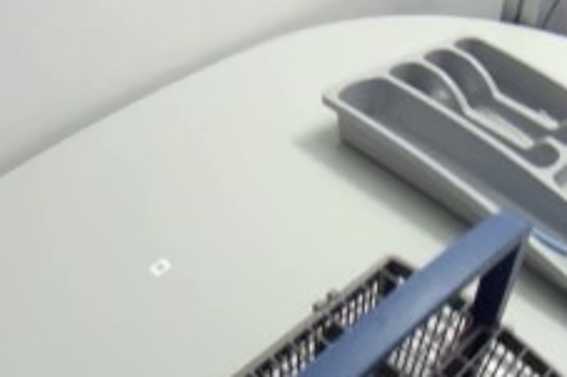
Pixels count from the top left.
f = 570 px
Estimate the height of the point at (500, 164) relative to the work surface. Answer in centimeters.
3.7 cm
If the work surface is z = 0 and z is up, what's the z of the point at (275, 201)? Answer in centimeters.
0.0 cm
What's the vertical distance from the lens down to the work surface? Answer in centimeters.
38.4 cm
